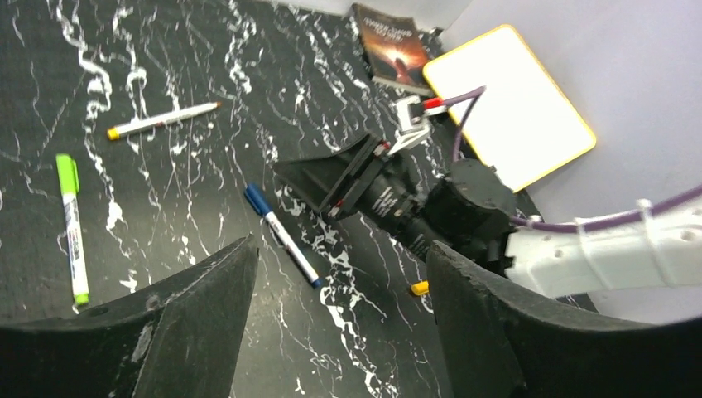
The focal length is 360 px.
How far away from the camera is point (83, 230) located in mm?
320

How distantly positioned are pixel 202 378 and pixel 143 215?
305 mm

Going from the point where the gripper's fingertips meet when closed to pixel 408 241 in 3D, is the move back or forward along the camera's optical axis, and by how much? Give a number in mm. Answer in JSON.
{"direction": "forward", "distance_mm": 224}

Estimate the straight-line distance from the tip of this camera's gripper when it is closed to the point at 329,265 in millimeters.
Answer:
286

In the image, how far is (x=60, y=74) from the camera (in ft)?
1.228

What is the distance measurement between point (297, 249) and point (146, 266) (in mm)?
151

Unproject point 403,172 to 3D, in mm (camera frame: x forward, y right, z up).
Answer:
(376, 62, 32)

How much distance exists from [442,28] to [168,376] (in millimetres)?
988

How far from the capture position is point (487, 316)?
0.085m

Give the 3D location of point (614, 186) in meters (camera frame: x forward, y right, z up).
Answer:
(0.651, 0.497, 0.030)

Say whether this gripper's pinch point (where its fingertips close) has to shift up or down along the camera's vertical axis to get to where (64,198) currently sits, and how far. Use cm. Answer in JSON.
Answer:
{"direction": "up", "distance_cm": 2.2}

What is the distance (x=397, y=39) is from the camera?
28.91 inches

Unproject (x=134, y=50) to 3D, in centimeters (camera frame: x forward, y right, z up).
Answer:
(43.3, -25.7, 18.6)

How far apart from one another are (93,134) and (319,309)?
0.299m

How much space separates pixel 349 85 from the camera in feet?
1.996

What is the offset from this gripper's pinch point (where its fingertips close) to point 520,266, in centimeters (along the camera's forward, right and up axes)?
(17.8, 16.3, -4.0)

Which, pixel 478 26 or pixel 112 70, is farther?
pixel 478 26

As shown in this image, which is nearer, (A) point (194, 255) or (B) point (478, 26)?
(A) point (194, 255)

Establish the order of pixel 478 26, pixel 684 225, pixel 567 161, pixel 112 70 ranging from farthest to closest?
pixel 478 26
pixel 567 161
pixel 112 70
pixel 684 225

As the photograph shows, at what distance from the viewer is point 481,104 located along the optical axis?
678mm

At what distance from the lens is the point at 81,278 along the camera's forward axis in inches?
11.64

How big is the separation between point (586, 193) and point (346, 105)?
49.9cm

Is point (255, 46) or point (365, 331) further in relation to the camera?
point (255, 46)

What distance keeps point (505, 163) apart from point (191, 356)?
663mm

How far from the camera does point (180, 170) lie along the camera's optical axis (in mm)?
391

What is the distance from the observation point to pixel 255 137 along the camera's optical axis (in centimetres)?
46.1

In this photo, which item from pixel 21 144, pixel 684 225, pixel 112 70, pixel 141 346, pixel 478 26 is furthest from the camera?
pixel 478 26
